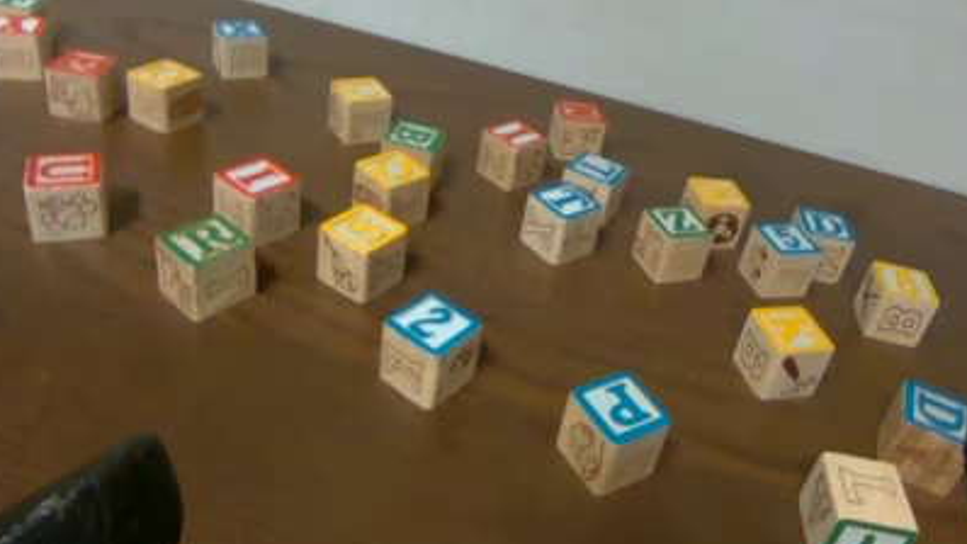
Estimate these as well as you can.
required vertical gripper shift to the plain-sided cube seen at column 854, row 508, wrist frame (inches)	5.7 down
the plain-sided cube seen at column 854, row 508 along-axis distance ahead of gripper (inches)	5.4
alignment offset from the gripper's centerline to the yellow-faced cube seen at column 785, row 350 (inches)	3.9 right, then 5.3 down
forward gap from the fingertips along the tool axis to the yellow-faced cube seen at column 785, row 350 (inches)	8.6
